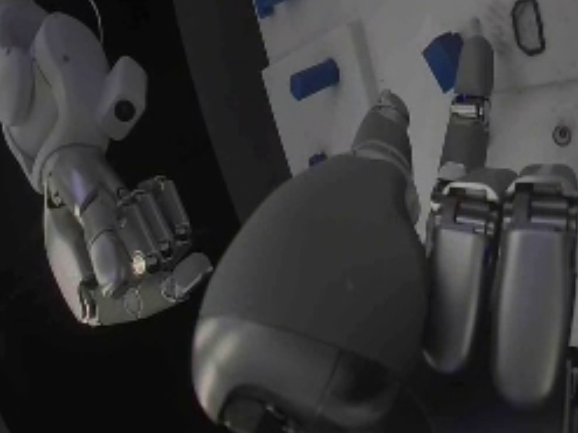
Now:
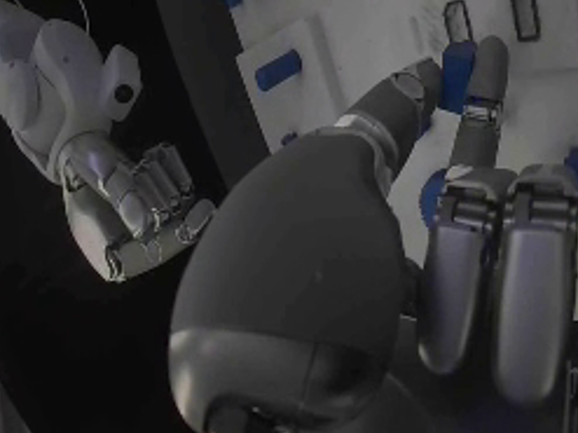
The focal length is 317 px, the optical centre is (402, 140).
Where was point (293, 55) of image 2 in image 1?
[330, 64]
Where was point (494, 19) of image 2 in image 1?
[569, 18]
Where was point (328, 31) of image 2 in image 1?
[372, 40]
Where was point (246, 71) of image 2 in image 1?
[274, 83]
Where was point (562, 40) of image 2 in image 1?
out of view
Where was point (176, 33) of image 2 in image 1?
[196, 51]
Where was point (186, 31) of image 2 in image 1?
[207, 48]
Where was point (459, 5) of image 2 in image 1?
[529, 4]
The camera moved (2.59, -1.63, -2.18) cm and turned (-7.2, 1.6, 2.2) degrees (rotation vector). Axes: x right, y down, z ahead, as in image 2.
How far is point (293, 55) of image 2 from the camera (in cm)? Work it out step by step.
Same point in image 1: (330, 64)
Lens distortion: too large to triangulate
Estimated depth ≈ 23.8 cm
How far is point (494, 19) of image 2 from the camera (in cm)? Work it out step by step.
Same point in image 1: (569, 18)
Lens distortion: too large to triangulate
Estimated depth ≈ 14.6 cm
